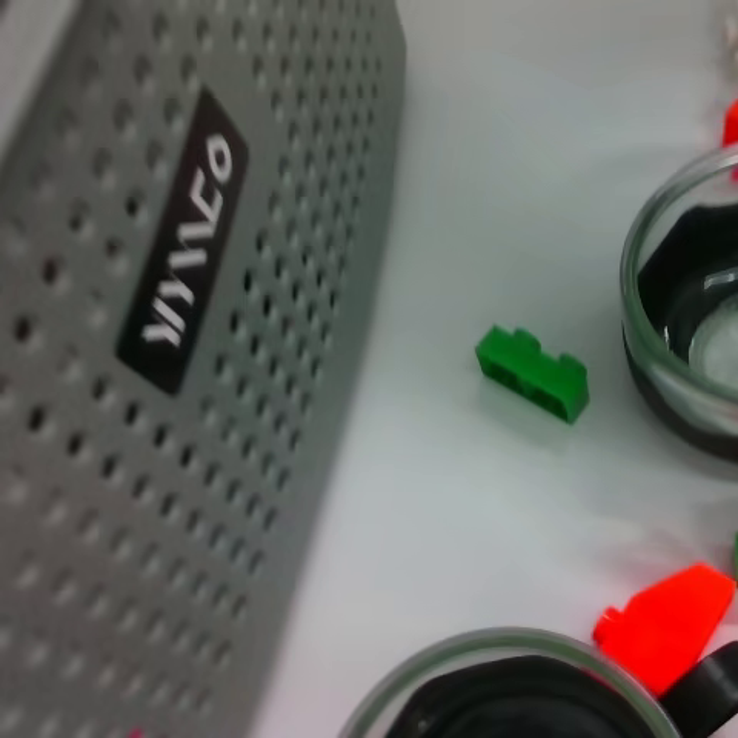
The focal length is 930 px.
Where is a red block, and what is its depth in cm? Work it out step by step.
Position in the image: (657, 637)
Endpoints: (640, 594), (705, 646)
Span in the image = sqrt((705 - 640)**2 + (646 - 594)**2) = 83 px
Real span ~ 1.9 cm
Depth = focal length * real span / span in the image = 930 * 1.9 / 83 = 21.3 cm
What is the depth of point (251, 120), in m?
0.198
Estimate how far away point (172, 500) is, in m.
0.180
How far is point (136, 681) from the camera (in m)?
0.175
